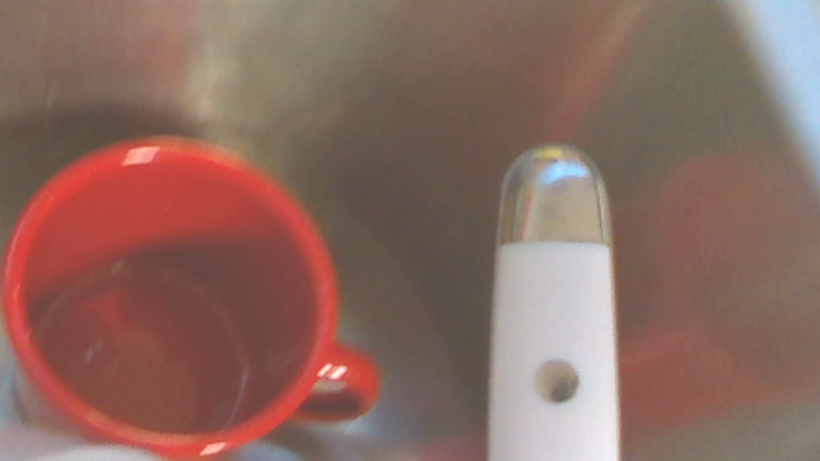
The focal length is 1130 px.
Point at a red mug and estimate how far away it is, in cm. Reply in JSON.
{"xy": [169, 286], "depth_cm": 39.6}
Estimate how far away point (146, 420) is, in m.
0.38
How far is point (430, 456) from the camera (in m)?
0.40
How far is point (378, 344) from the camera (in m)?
0.41
